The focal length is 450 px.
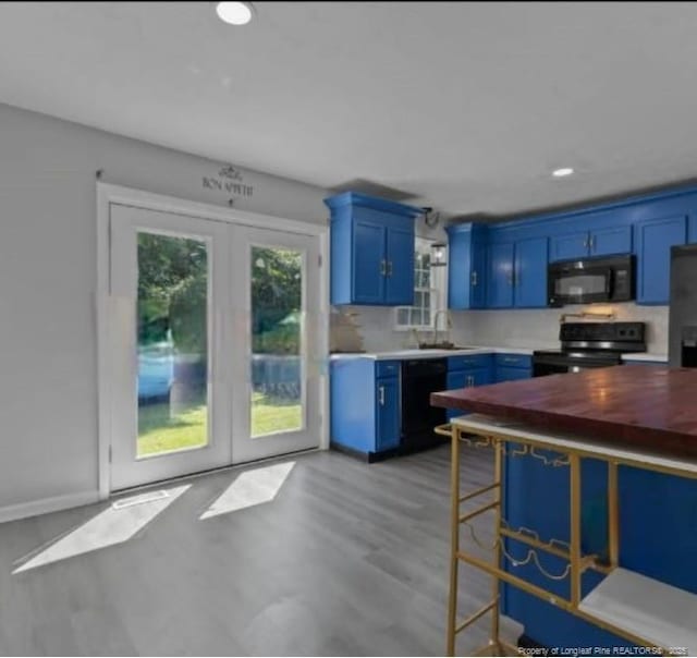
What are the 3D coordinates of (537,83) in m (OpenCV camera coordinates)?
(0.95, -1.23, 2.26)

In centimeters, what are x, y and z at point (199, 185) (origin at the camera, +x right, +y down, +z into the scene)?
(-110, -106, 333)

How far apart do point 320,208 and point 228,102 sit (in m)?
1.64

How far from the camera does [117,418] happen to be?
3.01m

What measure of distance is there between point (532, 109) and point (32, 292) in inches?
122

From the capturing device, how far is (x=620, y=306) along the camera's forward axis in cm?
454

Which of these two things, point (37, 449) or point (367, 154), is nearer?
point (37, 449)

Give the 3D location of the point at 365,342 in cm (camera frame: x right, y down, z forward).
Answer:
(17, 14, 452)

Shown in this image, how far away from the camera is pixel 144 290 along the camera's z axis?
310 cm

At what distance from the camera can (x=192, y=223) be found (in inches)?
131

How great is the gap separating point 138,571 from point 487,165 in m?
3.46

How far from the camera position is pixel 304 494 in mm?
3051

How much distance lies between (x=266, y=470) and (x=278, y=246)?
71.6 inches

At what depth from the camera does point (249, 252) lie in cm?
363

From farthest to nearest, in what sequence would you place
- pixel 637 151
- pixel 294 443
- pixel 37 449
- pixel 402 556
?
pixel 294 443, pixel 637 151, pixel 37 449, pixel 402 556

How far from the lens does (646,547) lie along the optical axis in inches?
53.0

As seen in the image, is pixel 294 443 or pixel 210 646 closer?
pixel 210 646

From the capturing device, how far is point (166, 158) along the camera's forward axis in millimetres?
3170

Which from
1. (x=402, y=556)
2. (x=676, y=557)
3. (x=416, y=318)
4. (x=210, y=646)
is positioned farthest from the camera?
(x=416, y=318)

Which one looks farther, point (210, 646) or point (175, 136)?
point (175, 136)

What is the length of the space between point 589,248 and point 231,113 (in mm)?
3586

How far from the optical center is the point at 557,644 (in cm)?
154

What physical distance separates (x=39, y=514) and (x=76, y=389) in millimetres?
753
